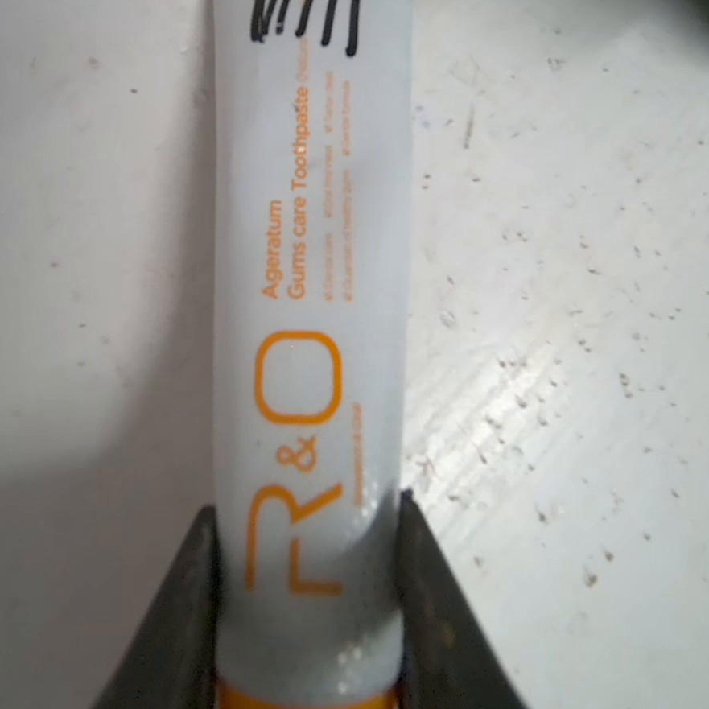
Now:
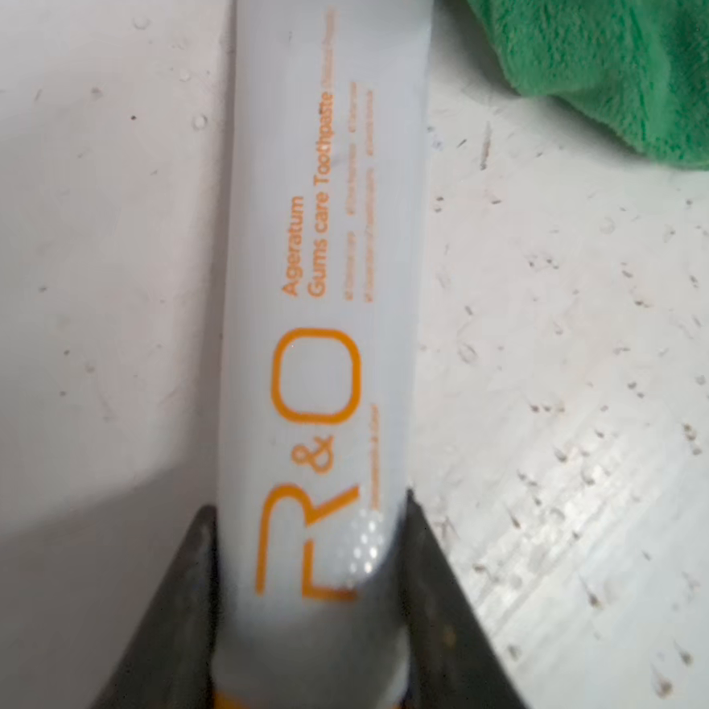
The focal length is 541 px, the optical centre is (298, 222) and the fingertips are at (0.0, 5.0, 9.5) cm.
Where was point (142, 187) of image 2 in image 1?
[147, 163]
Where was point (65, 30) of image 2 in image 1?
out of view
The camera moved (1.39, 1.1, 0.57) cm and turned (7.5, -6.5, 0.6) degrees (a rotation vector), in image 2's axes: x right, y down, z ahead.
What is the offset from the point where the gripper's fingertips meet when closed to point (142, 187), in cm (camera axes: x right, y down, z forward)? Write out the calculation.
In image 1: (147, 163)
Lens distortion: small
With the camera's turn undone = (147, 163) rotated by (-7.5, 6.5, -0.6) degrees = (212, 236)
Parallax in x = 212 - 142 = 70 px
Pixels from centre = 212 - 298 = -86 px
Depth = (focal length * move right - pixels from centre * move ahead) / parallax = (541 * 1.39 - (-86) * 0.57) / 70 = (751.99 - (-49.02)) / 70 = 801.01 / 70 = 11.4 cm
Right of the camera = (x - centre x) * depth / focal length = (142 - 298) * 11.4 / 541 = -3.3 cm
Down from the camera = (y - centre y) * depth / focal length = (187 - 222) * 11.4 / 541 = -0.7 cm
From the fingertips = (right, down, depth) - fingertips = (-3.3, -0.7, 11.4) - (0.0, 5.0, 9.5) = (-3.3, -5.7, 1.9) cm
Between the fingers? no
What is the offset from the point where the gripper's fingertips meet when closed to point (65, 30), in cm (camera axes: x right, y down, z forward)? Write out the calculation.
In image 1: out of view, so can't triangulate
Estimated depth ≈ 12.6 cm
Right of the camera ≈ -5.4 cm
Down from the camera ≈ -4.2 cm
From the fingertips = (right, down, depth) - fingertips = (-5.4, -4.2, 12.6) - (0.0, 5.0, 9.5) = (-5.4, -9.2, 3.1) cm
Between the fingers? no
